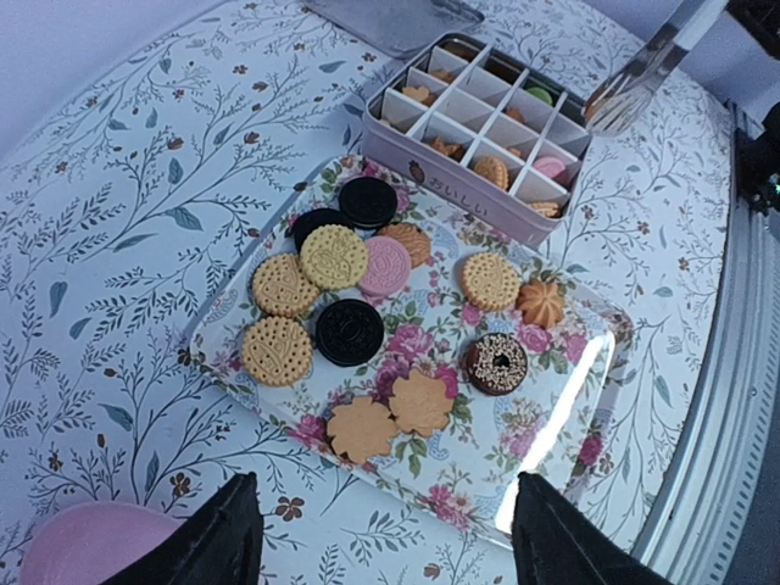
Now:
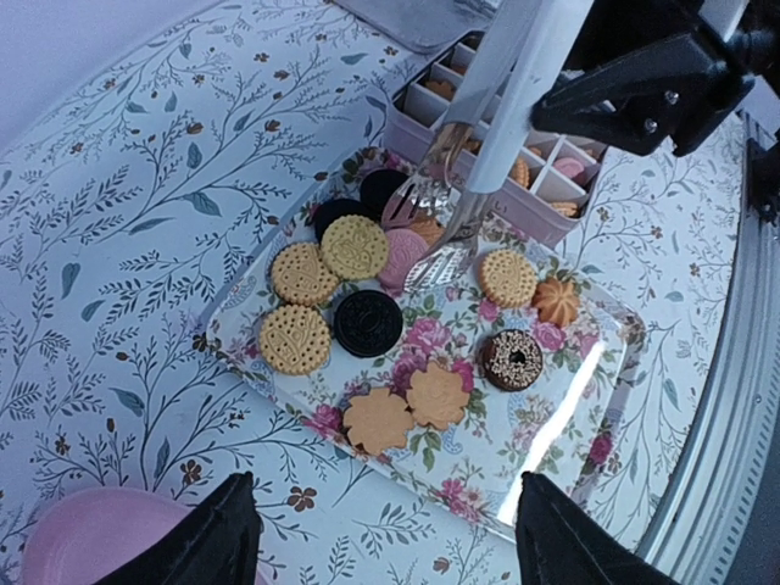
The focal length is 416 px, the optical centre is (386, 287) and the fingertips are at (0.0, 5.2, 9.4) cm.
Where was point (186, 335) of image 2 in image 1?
[171, 350]
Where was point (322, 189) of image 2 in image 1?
[301, 199]
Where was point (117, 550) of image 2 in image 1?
[112, 562]
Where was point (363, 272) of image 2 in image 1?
[343, 281]
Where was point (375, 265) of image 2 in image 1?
[355, 273]
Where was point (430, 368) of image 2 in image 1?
[413, 375]
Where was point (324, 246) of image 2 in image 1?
[303, 257]
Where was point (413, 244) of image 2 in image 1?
[393, 251]
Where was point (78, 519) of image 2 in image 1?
[73, 534]
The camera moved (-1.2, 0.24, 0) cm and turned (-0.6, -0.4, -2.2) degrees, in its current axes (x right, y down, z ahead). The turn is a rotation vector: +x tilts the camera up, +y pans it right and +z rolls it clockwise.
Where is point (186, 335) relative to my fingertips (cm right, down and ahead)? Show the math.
In image 1: (171, 350)
Lens distortion: too large to triangulate
Estimated depth ≈ 26.9 cm
Right of the camera ≈ -14.1 cm
Down from the camera ≈ 3.4 cm
From the fingertips = (right, down, depth) − fingertips = (-14.1, 3.4, 26.9) − (0.0, 5.2, 9.4) = (-14.1, -1.8, 17.5) cm
Would the fingertips close on that exact spot? no
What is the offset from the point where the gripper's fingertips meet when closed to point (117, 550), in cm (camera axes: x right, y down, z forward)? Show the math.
In image 1: (112, 562)
Lens distortion: too large to triangulate
Estimated depth ≈ 19.8 cm
Right of the camera ≈ -17.9 cm
Down from the camera ≈ 17.5 cm
From the fingertips = (right, down, depth) − fingertips = (-17.9, 17.5, 19.8) − (0.0, 5.2, 9.4) = (-17.9, 12.3, 10.4) cm
Would the fingertips close on that exact spot? no
